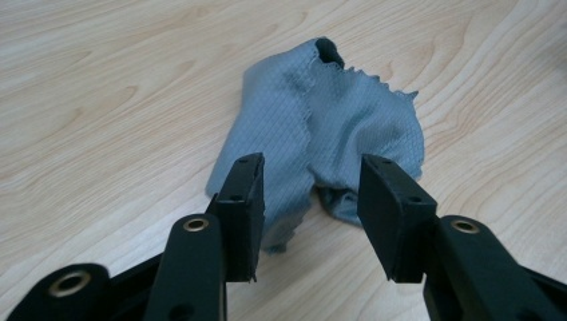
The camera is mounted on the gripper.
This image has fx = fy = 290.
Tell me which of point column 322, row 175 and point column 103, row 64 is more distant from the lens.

Point column 103, row 64

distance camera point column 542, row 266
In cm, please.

Approximately 15.7 cm

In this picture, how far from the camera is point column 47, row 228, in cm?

Approximately 16.9 cm

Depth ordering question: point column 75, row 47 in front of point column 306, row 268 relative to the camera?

No

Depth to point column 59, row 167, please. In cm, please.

Approximately 18.9 cm

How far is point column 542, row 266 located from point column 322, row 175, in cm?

Approximately 12.9 cm

